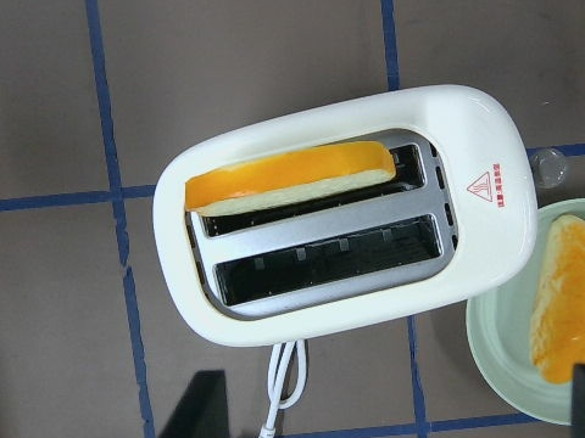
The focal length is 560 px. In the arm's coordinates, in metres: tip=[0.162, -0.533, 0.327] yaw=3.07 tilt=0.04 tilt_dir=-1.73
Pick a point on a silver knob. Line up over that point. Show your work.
Silver knob: pixel (551, 164)
Spot straight below the gripper: (373, 252)
Gap right in the image ≈ 0.110 m
Gap up in the image ≈ 0.052 m
Image right, in the arm's axes = (cos(yaw), sin(yaw)) = (cos(3.07), sin(3.07)) = (-0.997, 0.072)
Image up, in the arm's axes = (-sin(yaw), cos(yaw)) = (-0.072, -0.997)
Move = gap right * image right + gap up * image up = 0.110 * (-0.997, 0.072) + 0.052 * (-0.072, -0.997) = (-0.113, -0.044) m
Target = tip + move = (0.162, -0.533) + (-0.113, -0.044) = (0.049, -0.577) m
Distance to move = sqrt((-0.113)^2 + (-0.044)^2) = 0.121 m
Lined up before moving (within 0.02 m)? 0.121 >= 0.02, so no
